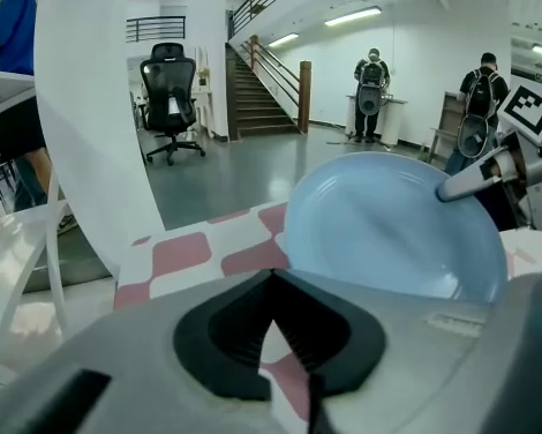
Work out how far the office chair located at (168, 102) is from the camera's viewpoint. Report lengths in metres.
1.2 meters.
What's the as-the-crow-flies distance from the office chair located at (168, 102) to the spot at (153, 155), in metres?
0.8 meters.
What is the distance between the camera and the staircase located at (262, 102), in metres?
2.9 meters.
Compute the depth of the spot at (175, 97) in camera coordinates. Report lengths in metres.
1.2 meters.
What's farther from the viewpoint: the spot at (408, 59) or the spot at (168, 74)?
The spot at (408, 59).
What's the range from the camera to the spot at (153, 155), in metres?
1.8 meters.
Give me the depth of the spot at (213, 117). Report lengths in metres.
2.3 meters.
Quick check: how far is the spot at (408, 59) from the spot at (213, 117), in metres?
3.3 meters.
